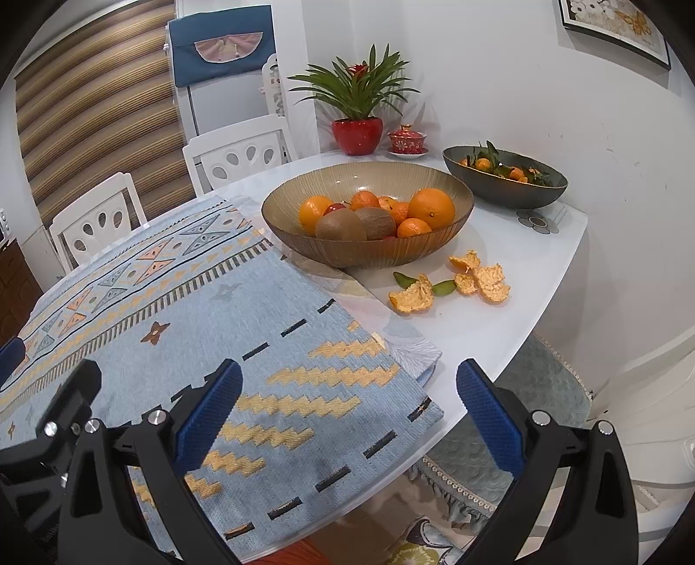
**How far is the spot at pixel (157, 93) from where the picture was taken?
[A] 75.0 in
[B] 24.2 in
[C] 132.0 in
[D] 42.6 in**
D

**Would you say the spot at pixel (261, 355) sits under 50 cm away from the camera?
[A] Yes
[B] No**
A

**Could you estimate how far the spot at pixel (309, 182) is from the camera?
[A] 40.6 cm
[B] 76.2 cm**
A

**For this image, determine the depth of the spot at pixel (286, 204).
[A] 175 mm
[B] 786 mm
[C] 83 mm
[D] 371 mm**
D

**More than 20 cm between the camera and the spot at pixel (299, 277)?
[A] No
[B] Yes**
B

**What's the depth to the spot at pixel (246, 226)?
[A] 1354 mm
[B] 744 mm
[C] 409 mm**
C

